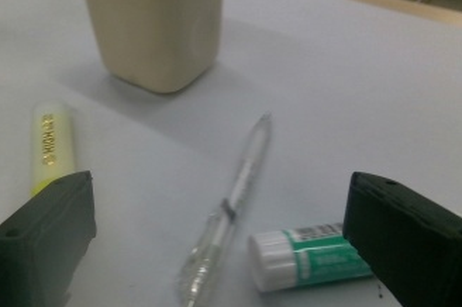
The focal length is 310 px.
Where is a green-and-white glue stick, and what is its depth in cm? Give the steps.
Pixel: (309, 259)
Endpoints: (305, 227), (314, 284)
Size in pixels = √((314 − 305)² + (284 − 227)²) = 58 px
Real size ≈ 2.4 cm
Distance = focal length × real size / size in pixels = 310 × 2.4 / 58 = 12.8 cm
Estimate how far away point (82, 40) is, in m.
0.301
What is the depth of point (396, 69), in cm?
25.9
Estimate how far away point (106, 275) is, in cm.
14.8
